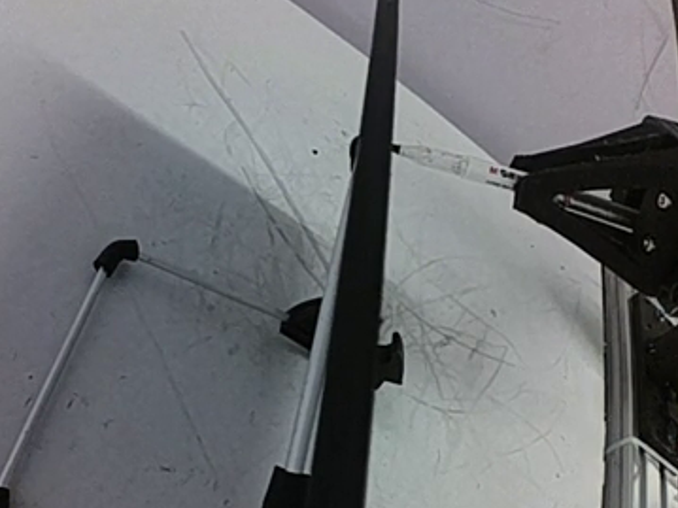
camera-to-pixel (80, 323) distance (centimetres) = 27.6
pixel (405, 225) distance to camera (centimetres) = 47.3
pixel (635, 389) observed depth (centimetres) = 50.0
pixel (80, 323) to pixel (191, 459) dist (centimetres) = 8.0
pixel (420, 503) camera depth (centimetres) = 32.2
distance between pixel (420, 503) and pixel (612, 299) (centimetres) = 37.0
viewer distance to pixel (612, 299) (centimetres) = 59.9
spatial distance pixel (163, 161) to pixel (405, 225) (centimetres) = 18.6
